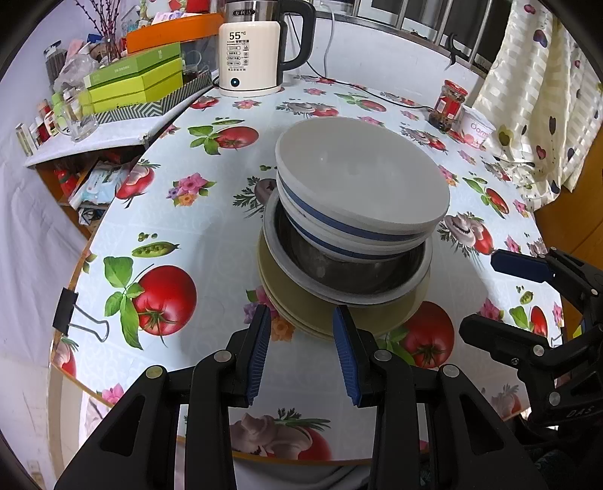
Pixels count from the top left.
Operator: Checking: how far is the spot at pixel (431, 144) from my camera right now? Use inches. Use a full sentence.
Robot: Along the camera's viewing axis, the spot at pixel (431, 144) is 15.1 in out.
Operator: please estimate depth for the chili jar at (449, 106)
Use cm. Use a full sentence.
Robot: The chili jar at (449, 106) lies at roughly 38.7 cm from the camera.
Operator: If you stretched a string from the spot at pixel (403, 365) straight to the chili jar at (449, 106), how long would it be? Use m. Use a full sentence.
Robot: Measured point to point, the spot at pixel (403, 365) and the chili jar at (449, 106) are 0.600 m apart.
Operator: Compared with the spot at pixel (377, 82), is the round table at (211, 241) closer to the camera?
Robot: Yes
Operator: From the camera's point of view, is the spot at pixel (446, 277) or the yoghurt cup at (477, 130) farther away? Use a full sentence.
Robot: When the yoghurt cup at (477, 130) and the spot at pixel (446, 277) are compared by camera distance, the farther is the yoghurt cup at (477, 130).
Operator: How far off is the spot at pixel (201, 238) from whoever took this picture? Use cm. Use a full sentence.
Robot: The range from the camera to the spot at pixel (201, 238) is 21.4 cm.
